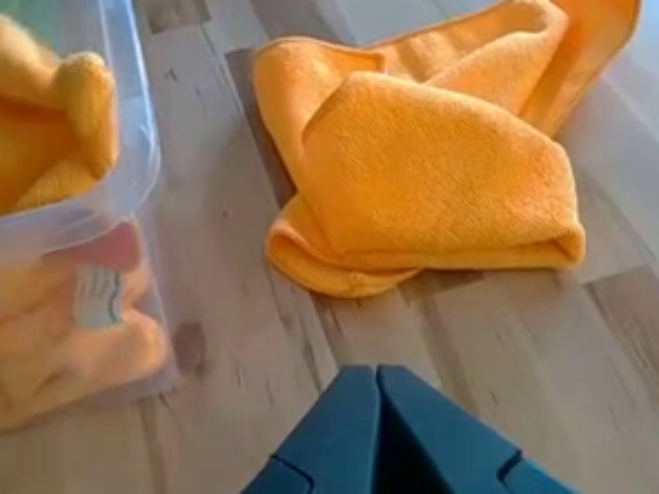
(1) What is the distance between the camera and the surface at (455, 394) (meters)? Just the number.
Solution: 0.334
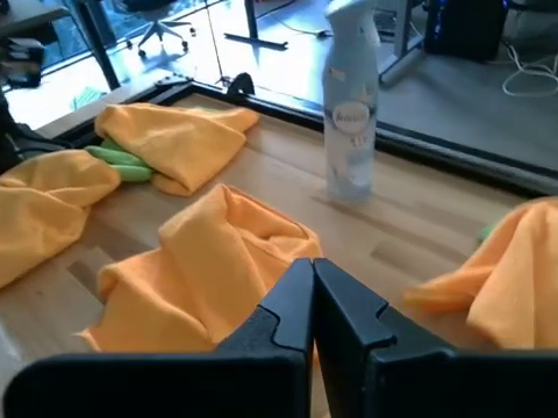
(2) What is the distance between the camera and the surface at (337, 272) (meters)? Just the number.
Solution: 0.094
